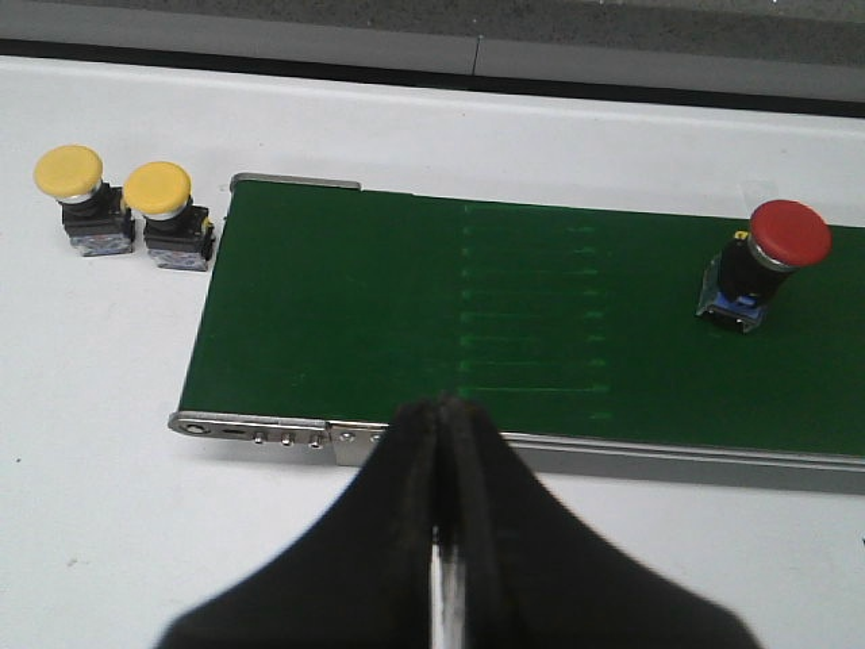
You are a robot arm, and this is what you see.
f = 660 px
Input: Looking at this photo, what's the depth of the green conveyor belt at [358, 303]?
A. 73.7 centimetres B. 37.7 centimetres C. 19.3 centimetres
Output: B
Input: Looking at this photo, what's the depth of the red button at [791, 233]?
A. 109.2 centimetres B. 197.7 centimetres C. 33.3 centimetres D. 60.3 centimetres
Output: C
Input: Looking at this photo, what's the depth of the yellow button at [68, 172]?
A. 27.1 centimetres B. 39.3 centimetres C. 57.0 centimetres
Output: B
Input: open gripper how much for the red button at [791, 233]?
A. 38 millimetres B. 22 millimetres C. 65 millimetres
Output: A
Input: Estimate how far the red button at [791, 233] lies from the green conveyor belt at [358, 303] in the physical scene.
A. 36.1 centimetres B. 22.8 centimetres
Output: B
